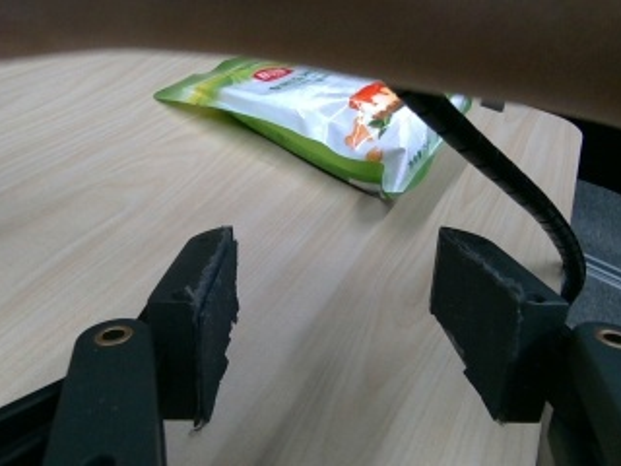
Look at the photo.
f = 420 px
Would you say the point at 193,414 lies more than 6 cm from where the camera is? Return a boolean. true
The point at 460,249 or the point at 472,230: which one is farther away from the camera? Answer in a sentence. In terms of distance to the camera, between the point at 460,249 and the point at 472,230 the larger belongs to the point at 472,230.
Work out how far the point at 404,268 is from the camera's viewpoint. Answer in a sentence. The distance between the lens and the point at 404,268 is 23.4 cm.
From where this photo was taken, how far away is the point at 72,247? Answer in a sentence. By my estimate, the point at 72,247 is 21.0 cm from the camera.
The point at 10,74 is it farther from camera than the point at 408,156? Return a boolean. true
How far do you reckon the point at 72,247 is from the point at 472,230? Answer in a sentence. In the real scene, the point at 72,247 and the point at 472,230 are separated by 23.0 cm, point to point.
